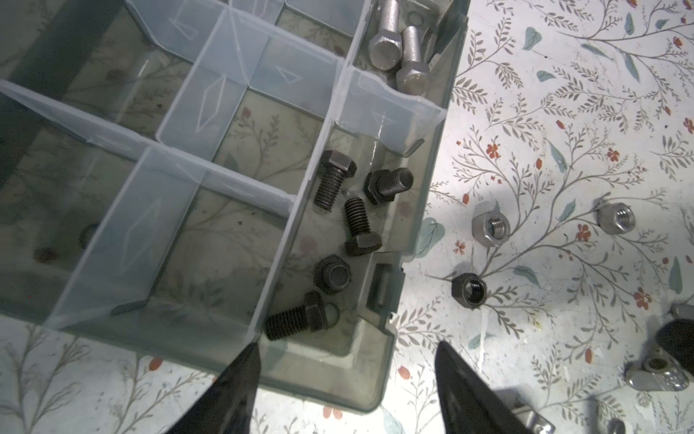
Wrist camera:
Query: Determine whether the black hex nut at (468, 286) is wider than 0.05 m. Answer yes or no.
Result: no
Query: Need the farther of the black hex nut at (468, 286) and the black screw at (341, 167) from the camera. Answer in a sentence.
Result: The black hex nut is the farther one.
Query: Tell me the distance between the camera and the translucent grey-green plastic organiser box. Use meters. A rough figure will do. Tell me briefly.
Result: Estimated at 0.14 m.
